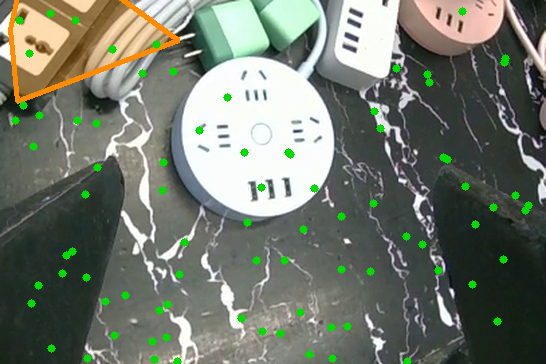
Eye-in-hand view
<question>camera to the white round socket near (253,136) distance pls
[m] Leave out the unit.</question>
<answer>0.345</answer>
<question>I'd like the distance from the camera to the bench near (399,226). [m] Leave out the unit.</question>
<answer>0.404</answer>
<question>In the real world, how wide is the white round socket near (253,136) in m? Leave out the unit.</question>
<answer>0.111</answer>
